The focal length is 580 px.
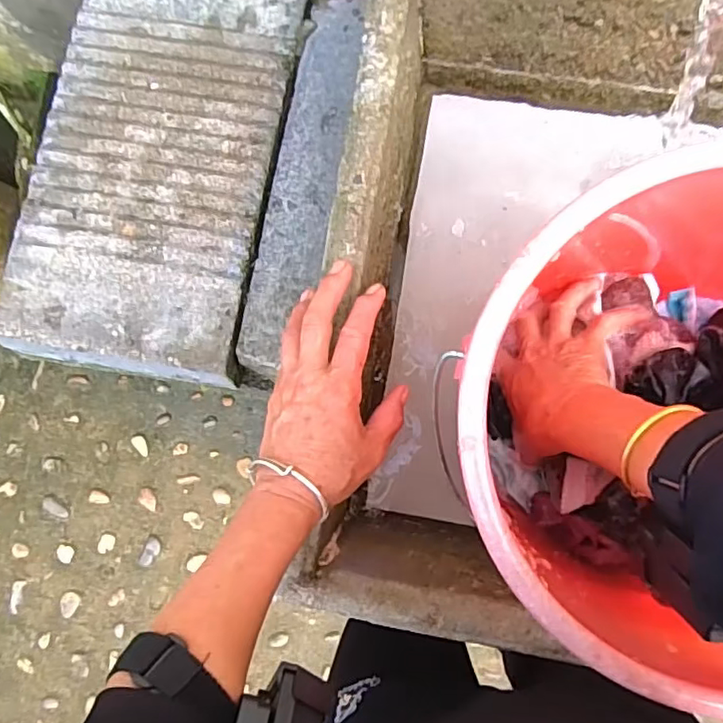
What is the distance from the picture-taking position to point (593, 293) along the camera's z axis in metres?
0.498

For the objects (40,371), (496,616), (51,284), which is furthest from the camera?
(40,371)

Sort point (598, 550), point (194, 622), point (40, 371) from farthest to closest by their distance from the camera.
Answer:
point (40, 371), point (598, 550), point (194, 622)

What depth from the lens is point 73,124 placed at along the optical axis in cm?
54.1

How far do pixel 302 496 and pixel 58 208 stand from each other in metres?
0.359

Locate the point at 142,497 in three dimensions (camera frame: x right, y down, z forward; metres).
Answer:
(-0.475, 0.295, 1.243)

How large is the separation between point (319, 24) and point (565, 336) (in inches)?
14.65

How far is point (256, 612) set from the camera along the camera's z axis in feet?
1.061

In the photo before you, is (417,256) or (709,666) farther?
(417,256)

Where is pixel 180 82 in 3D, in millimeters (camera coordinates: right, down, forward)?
(-167, -256, 548)

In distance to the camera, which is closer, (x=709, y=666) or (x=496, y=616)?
(x=709, y=666)

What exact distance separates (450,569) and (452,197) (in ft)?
1.121

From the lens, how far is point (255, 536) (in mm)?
345

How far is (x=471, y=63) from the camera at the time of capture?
0.541m

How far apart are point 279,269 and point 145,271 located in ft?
0.385

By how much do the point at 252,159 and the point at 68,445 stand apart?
0.979 metres

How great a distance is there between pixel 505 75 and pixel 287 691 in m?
0.532

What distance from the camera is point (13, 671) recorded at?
4.217 feet

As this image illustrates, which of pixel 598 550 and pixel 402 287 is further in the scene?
pixel 402 287

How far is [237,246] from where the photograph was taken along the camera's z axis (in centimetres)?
51.4

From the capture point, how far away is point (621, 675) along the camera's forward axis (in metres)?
0.296

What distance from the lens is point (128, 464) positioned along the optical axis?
1238 millimetres

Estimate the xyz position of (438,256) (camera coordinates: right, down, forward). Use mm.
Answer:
(74, -101, 572)
